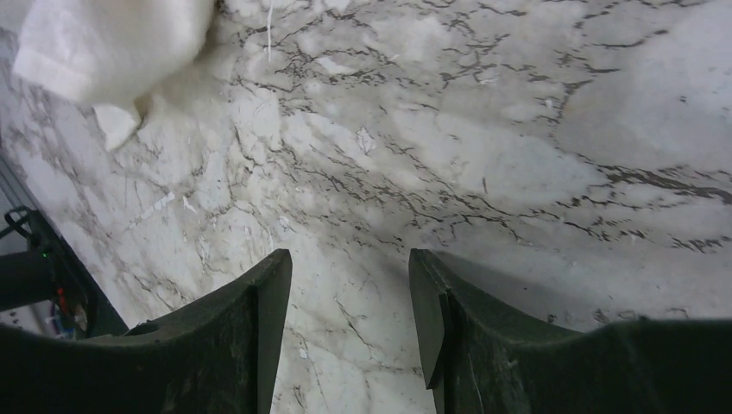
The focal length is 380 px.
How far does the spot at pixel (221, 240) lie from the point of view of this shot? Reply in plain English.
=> The spot at pixel (221, 240) lies at roughly 9.4 in from the camera.
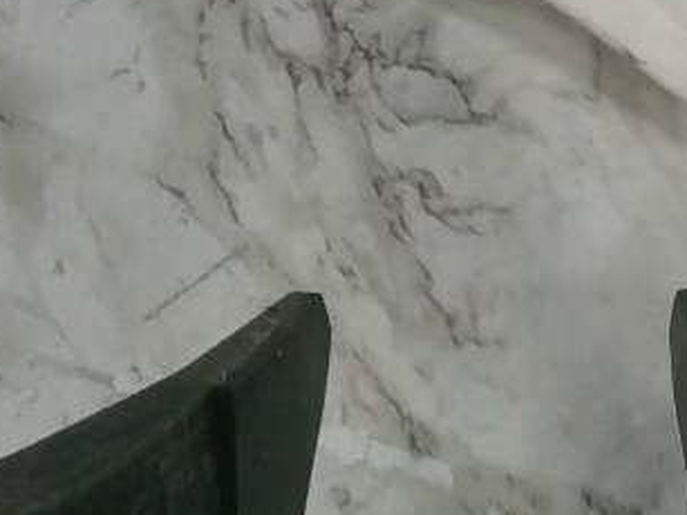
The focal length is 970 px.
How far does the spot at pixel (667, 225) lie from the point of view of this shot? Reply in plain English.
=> The spot at pixel (667, 225) lies at roughly 8.9 in from the camera.
